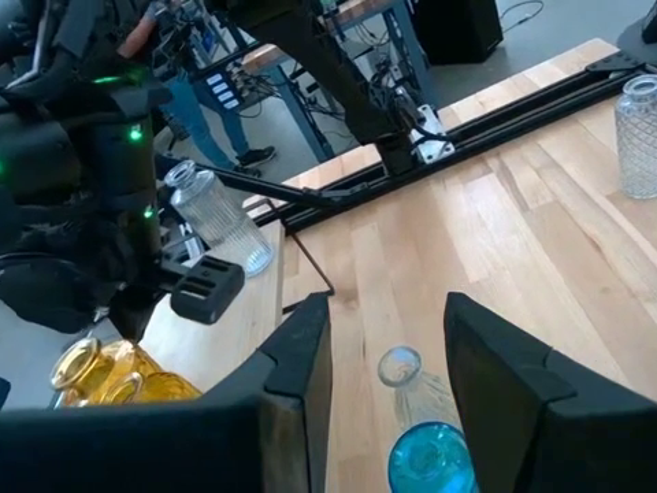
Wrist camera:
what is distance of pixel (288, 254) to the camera 75.1 cm from the camera.
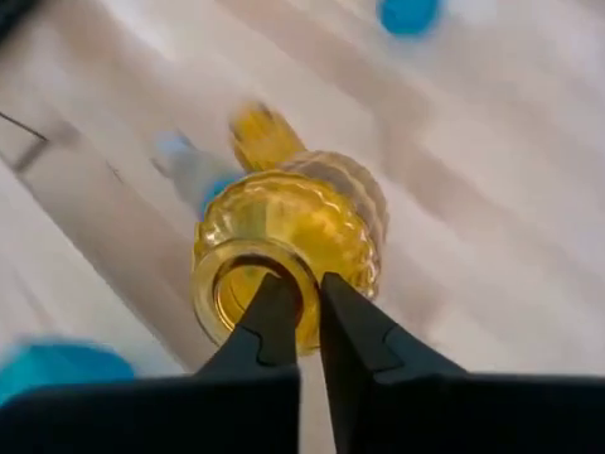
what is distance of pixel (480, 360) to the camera 38.0 cm from the camera.
